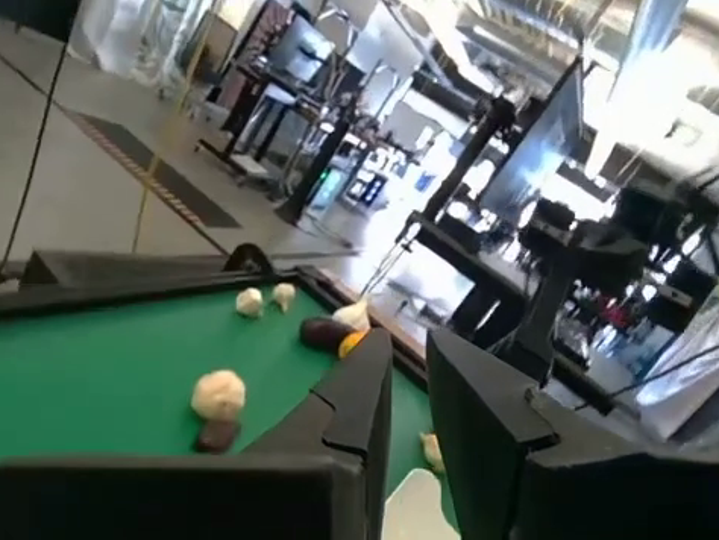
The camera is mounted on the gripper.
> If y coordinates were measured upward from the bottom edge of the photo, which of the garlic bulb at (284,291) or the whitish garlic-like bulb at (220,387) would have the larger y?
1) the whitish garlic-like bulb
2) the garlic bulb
2)
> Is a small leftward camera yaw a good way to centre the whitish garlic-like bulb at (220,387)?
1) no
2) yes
2)
